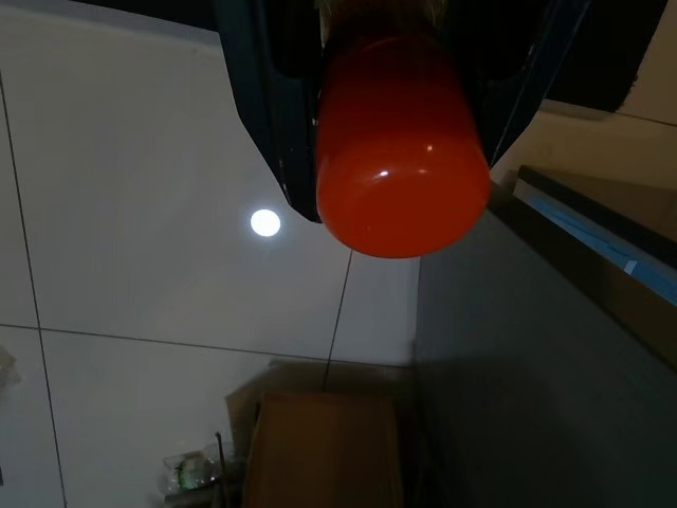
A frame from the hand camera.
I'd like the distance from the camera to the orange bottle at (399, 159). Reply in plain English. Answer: The camera is separated from the orange bottle at (399, 159) by 5.9 centimeters.
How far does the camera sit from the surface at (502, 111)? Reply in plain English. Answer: The depth of the surface at (502, 111) is 7.1 centimeters.
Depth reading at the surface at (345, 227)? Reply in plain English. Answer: The distance between the lens and the surface at (345, 227) is 6.7 centimeters.
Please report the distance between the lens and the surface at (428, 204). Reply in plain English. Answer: The camera's distance to the surface at (428, 204) comes out to 6.3 centimeters.
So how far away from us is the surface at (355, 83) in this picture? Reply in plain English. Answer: The depth of the surface at (355, 83) is 6.5 centimeters.
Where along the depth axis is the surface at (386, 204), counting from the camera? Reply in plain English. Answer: Seen from the camera, the surface at (386, 204) lies at a depth of 6.3 centimeters.
